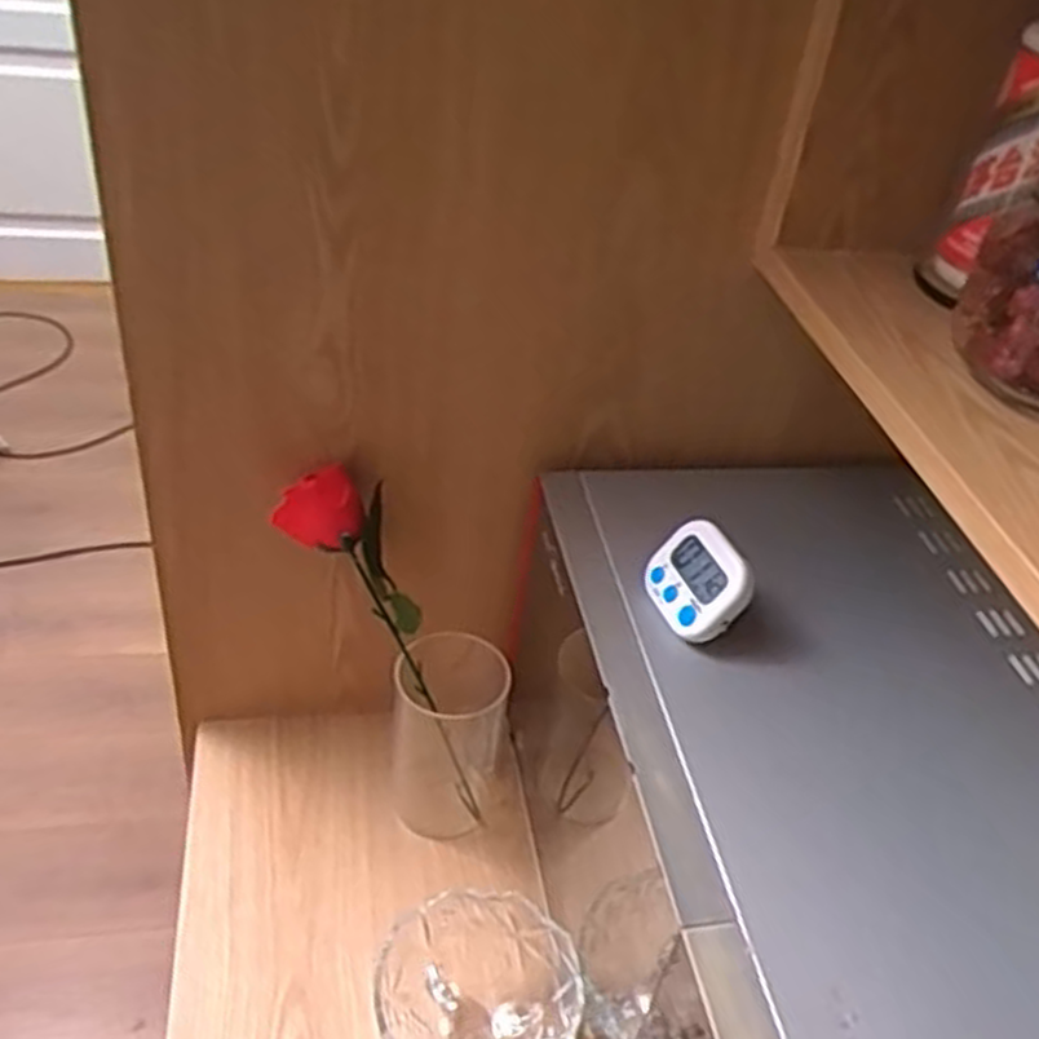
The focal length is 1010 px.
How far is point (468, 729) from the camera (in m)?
0.745
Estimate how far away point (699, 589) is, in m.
0.594
